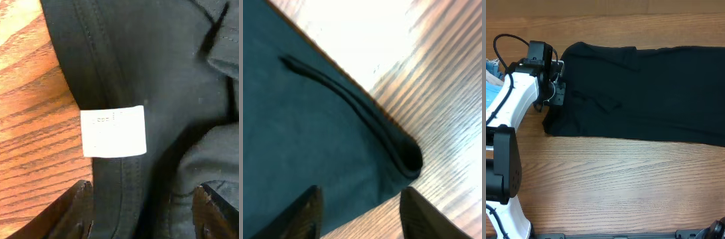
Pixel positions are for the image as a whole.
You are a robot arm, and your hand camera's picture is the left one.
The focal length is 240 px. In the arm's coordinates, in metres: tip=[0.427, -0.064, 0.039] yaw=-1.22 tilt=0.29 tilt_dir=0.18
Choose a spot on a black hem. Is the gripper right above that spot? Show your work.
Black hem: pixel (123, 189)
Spot straight below the gripper: (139, 157)
Gap right in the image ~ -0.010 m
Gap up in the image ~ -0.019 m
Image right, in the arm's axes = (cos(yaw), sin(yaw)) = (cos(-1.22), sin(-1.22)) = (0.344, -0.939)
Image up, in the arm's axes = (-sin(yaw), cos(yaw)) = (0.939, 0.344)
Move = gap right * image right + gap up * image up = -0.010 * (0.344, -0.939) + (-0.019) * (0.939, 0.344) = (-0.021, 0.003) m
Target = tip + move = (0.427, -0.064) + (-0.021, 0.003) = (0.406, -0.061) m
Length of the move = sqrt((-0.021)**2 + 0.003**2) = 0.021 m
Lined up (within 0.02 m)? 0.021 >= 0.02, so no
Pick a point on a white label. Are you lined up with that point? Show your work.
White label: pixel (113, 130)
Spot straight below the gripper: (139, 157)
Gap right in the image ~ -0.015 m
Gap up in the image ~ 0.015 m
Image right, in the arm's axes = (cos(yaw), sin(yaw)) = (cos(-1.22), sin(-1.22)) = (0.344, -0.939)
Image up, in the arm's axes = (-sin(yaw), cos(yaw)) = (0.939, 0.344)
Move = gap right * image right + gap up * image up = -0.015 * (0.344, -0.939) + 0.015 * (0.939, 0.344) = (0.009, 0.019) m
Target = tip + move = (0.427, -0.064) + (0.009, 0.019) = (0.436, -0.045) m
Length of the move = sqrt(0.009**2 + 0.019**2) = 0.021 m
Lined up (within 0.02 m)? 0.021 >= 0.02, so no
